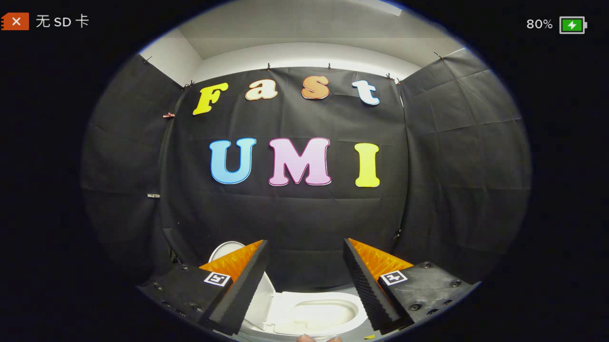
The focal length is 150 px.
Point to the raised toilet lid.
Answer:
(227, 249)

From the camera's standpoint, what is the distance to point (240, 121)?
0.922 m

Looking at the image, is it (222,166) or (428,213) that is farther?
(222,166)

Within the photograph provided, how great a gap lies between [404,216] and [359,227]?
0.346 metres

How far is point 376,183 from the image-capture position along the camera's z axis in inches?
35.39

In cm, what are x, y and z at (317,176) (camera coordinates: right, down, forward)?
(4.9, 2.4, 90.5)

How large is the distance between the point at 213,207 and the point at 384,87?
1.630 meters

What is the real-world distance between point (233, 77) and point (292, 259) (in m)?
1.737

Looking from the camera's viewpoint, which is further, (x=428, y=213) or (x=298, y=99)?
(x=298, y=99)

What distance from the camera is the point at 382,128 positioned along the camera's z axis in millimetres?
918

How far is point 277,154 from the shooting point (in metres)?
0.911

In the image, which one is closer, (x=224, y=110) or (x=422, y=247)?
(x=422, y=247)

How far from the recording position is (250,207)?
2.865ft

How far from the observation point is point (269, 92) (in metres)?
0.961

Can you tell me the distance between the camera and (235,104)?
36.75 inches

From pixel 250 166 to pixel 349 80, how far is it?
105.6 cm

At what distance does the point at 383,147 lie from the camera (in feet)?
2.983

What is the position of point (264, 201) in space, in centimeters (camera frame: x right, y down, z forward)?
(-26.5, 19.2, 88.1)
